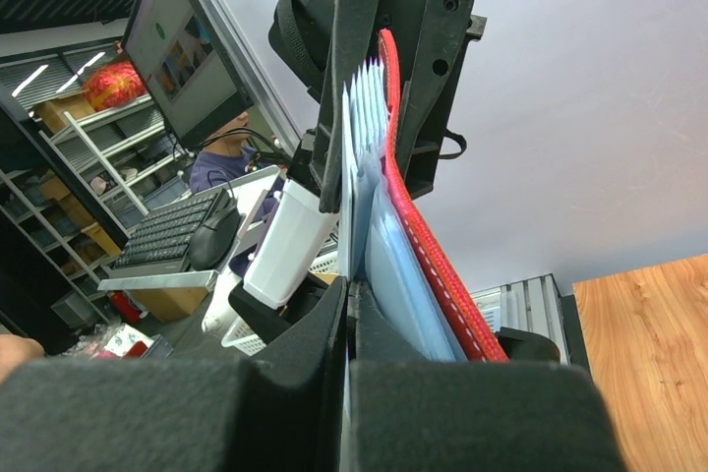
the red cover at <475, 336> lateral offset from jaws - 3 centimeters to the right
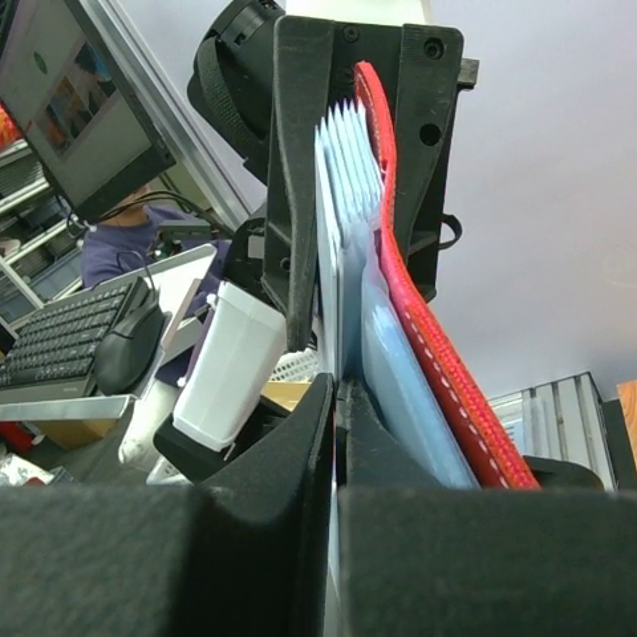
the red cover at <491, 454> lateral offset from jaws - 3 centimeters to the right
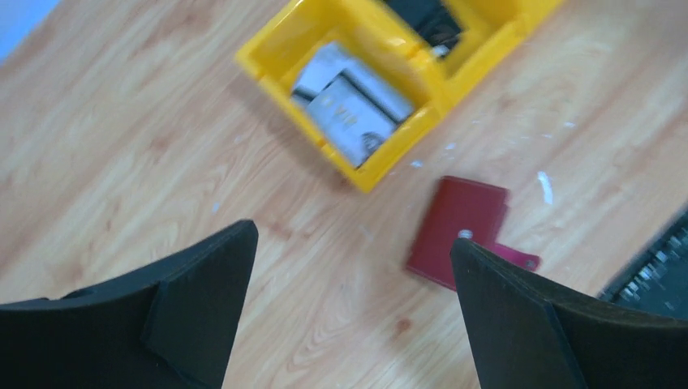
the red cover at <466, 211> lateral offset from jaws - 11 centimeters to the right
